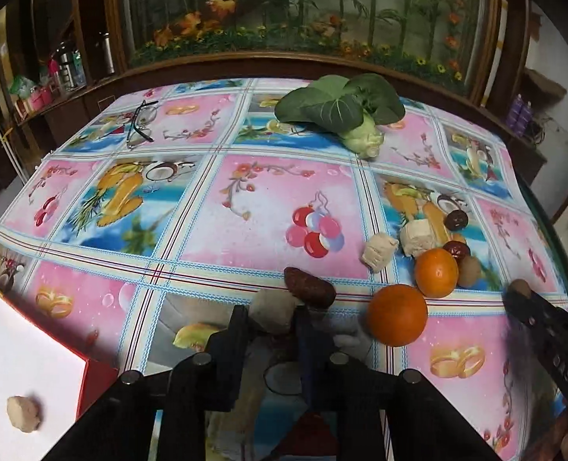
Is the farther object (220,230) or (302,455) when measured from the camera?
(220,230)

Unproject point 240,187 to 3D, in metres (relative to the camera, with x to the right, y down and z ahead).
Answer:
(-0.034, -0.033, 0.185)

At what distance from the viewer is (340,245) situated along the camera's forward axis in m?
0.15

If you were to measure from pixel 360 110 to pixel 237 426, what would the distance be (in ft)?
0.84

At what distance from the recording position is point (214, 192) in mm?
181

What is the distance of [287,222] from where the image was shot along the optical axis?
0.536 ft

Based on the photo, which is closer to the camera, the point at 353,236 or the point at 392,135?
the point at 353,236

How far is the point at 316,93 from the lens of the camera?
22.5cm

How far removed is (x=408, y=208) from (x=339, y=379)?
16.1cm

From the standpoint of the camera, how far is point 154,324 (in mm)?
111

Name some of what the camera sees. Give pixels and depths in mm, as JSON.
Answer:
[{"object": "pale chunk", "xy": [273, 313], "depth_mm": 107}, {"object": "tablecloth", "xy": [273, 189], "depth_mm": 185}]

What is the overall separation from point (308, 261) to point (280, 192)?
0.06 metres

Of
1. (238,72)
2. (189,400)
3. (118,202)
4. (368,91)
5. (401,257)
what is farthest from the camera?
(238,72)

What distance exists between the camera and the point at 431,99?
804 millimetres

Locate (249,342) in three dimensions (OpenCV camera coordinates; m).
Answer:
(-0.017, 0.055, 0.109)

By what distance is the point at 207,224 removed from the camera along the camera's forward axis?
158 millimetres

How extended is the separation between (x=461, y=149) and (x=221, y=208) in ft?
1.09

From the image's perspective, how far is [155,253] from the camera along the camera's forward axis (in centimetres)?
14.1
